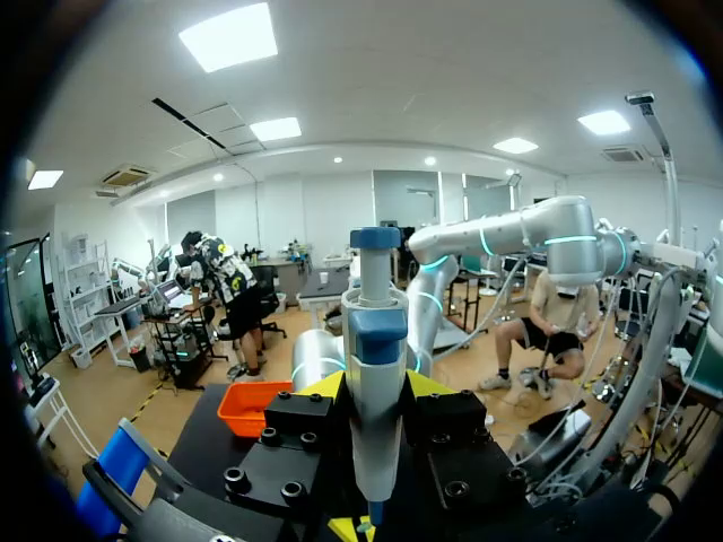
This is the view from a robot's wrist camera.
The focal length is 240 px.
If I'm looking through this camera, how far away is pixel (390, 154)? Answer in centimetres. approx. 385.3 centimetres
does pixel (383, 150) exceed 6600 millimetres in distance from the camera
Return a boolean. false
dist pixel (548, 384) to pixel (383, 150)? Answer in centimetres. approx. 394.2 centimetres
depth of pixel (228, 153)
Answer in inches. approx. 110.8 inches
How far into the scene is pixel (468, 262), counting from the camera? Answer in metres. approx. 2.576 metres
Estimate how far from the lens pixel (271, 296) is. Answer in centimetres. approx. 274.5 centimetres
